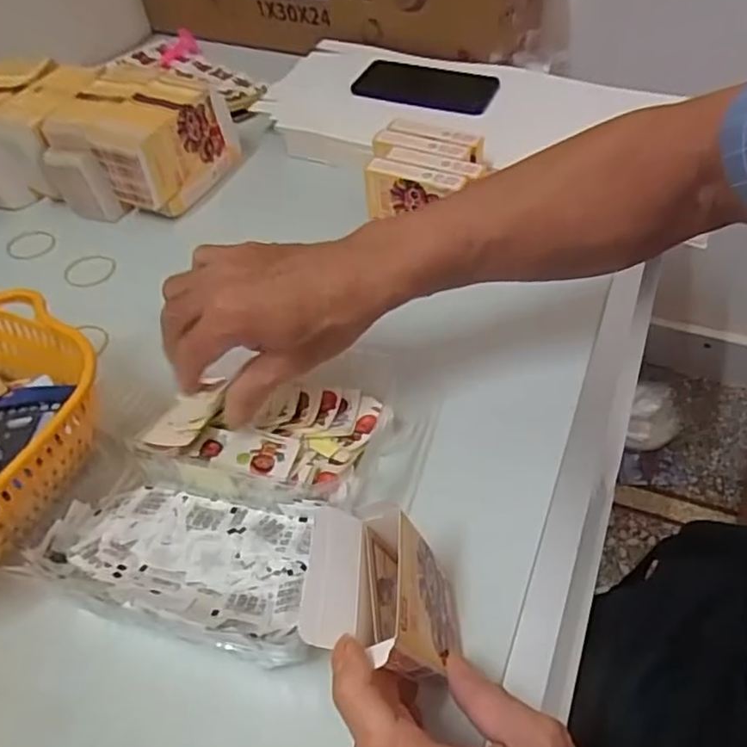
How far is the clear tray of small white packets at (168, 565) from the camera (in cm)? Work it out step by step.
Edge pixels: (24, 550), (302, 594)
Physical size parallel to the image plane ≈ 16.6 cm
Size in the image = √((302 - 24)² + (594 - 550)²) = 281 px
Focal length ≈ 630 px
Depth = focal length · physical size / size in the image = 630 · 16.6 / 281 = 37.2 cm
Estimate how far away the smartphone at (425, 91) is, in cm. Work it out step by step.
Edge pixels: (358, 77), (494, 97)
Physical size parallel to the image plane ≈ 15.2 cm
Size in the image = √((494 - 358)² + (97 - 77)²) = 137 px
Depth = focal length · physical size / size in the image = 630 · 15.2 / 137 = 69.9 cm
